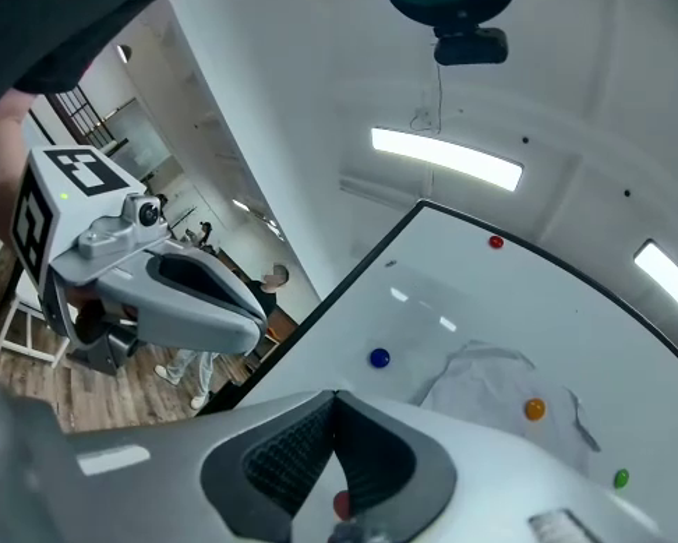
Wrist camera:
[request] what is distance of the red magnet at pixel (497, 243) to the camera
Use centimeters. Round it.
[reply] approx. 39 cm
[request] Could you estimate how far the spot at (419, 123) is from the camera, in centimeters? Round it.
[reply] approx. 162 cm
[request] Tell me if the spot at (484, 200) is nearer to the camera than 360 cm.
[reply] yes
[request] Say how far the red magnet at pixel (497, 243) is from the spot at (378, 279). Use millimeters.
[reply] approx. 268 mm
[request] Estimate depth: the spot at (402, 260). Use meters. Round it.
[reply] approx. 0.41 m
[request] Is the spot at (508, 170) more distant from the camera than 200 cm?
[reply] no
